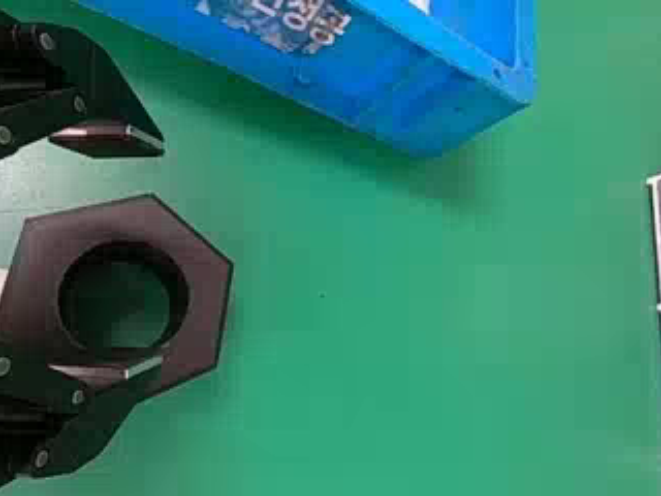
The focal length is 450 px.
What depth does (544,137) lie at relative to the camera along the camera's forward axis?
1.463 ft

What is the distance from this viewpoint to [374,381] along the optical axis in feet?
0.973

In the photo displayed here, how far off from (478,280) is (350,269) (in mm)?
122

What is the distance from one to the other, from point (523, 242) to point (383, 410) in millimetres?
208

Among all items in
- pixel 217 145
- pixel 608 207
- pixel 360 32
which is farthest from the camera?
pixel 608 207

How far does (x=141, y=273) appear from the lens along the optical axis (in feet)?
0.801

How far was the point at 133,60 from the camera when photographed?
26.6 centimetres

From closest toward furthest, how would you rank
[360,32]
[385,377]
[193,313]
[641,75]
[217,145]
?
[193,313] < [360,32] < [217,145] < [385,377] < [641,75]

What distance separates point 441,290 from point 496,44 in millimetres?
178

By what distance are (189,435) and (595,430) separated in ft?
1.194

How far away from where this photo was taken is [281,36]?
0.264m

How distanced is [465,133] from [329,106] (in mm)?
97

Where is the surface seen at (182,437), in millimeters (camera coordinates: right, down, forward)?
(-77, 99, 235)

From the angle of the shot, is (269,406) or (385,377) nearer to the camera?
(269,406)

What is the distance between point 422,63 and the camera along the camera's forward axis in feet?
0.844

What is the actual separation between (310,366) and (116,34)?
229 millimetres

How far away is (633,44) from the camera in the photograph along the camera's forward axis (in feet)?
1.944

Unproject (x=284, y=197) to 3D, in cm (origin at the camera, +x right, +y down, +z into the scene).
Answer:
(-3.0, -3.3, 29.3)

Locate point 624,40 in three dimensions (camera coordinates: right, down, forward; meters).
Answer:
(0.400, -0.283, 0.584)

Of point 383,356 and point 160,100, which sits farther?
point 383,356

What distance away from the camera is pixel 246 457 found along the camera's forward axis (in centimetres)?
24.8

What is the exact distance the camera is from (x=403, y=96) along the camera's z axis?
0.290 metres
